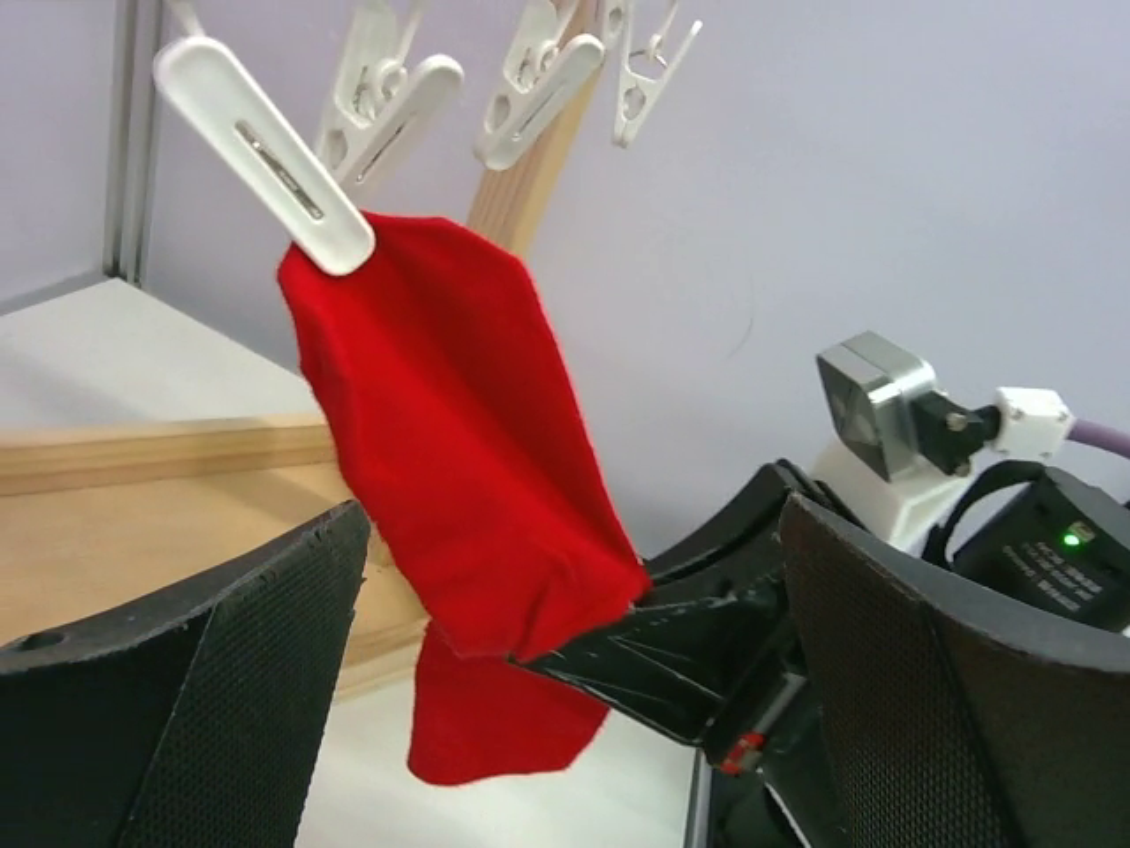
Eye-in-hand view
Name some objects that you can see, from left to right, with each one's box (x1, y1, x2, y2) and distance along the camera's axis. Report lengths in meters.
- wooden frame: [0, 415, 427, 696], 0.483 m
- wooden frame: [468, 0, 600, 256], 0.403 m

